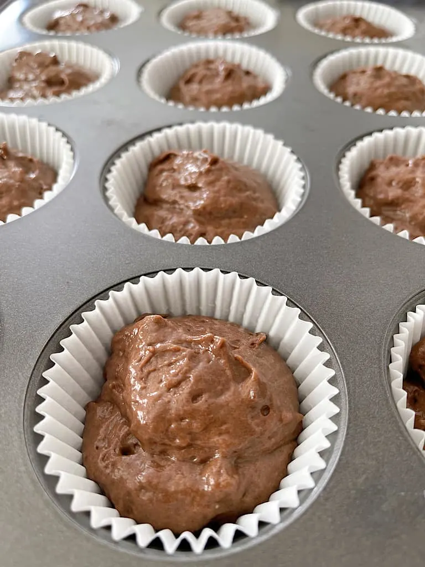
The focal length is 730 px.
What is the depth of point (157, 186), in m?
0.221
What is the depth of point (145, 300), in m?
0.183
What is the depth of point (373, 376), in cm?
16.3
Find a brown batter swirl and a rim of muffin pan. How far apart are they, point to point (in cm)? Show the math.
Brown batter swirl: pixel (190, 422), depth ≈ 15.7 cm
Rim of muffin pan: pixel (155, 542), depth ≈ 14.9 cm
Offset across the image ≈ 2.4 cm
Depth offset = 15.7 - 14.9 = 0.8 cm
Straight-line distance = √(offset across the image² + depth offset²) = √(2.4² + 0.8²) = 2.5 cm
